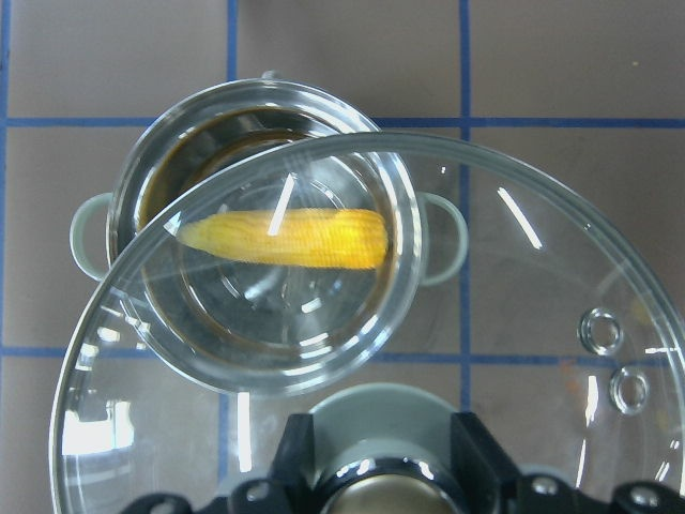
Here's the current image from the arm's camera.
Query: Nearer to camera: the point at (101, 388), or the point at (285, 26)?
Options: the point at (101, 388) | the point at (285, 26)
Result: the point at (101, 388)
Query: Let me check the distance from the point at (233, 466) to the point at (101, 388).
Options: 1457 millimeters | 303 millimeters | 511 millimeters | 863 millimeters
Result: 303 millimeters
Query: The point at (245, 24) is how far from the point at (285, 26)?
Options: 42 millimeters | 60 millimeters
Result: 42 millimeters
Query: The point at (430, 350) — depth?
Options: 268 millimeters | 498 millimeters
Result: 498 millimeters
